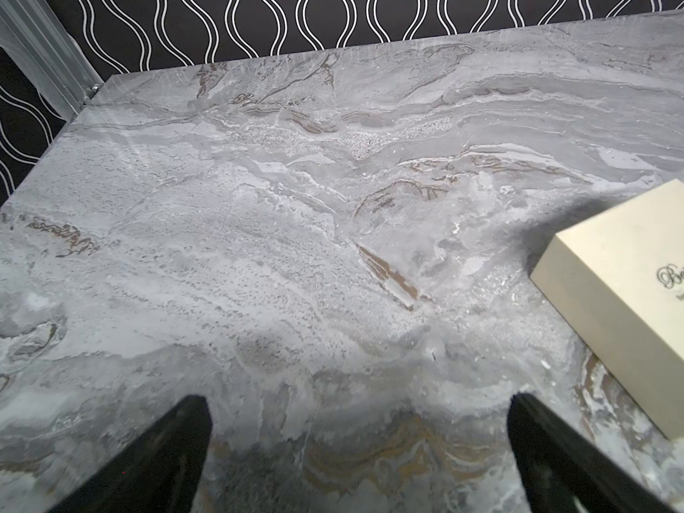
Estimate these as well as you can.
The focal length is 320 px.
lateral delta fingertips to the cream card box at column 683, row 295
(in centimetres) Number only. Count right as positive. Answer: 13.1
What distance along the pointing axis separates the jaws from the cream card box at column 683, row 295 (centimetres)? Number only. Answer: 4.2
What up/down adjustment of the end effector, in its own frame, centers it on the cream card box at column 683, row 295 (centimetres)? Number only. Use signs: + is up. Answer: 0.9
